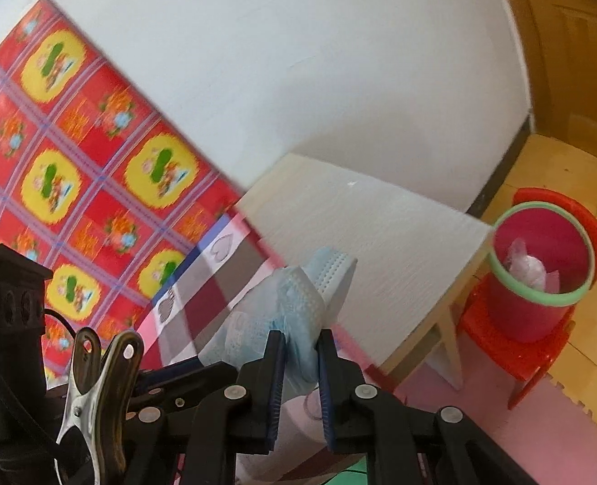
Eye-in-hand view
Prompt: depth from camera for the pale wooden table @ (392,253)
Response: The pale wooden table @ (392,253) sits about 25.4 centimeters away.

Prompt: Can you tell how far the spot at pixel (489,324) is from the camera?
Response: Looks like 56.0 centimeters.

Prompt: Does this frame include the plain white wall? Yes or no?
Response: Yes

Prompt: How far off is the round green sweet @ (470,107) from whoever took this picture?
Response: This photo doesn't show any round green sweet.

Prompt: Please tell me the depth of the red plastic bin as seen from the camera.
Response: The depth is 45.6 centimeters.

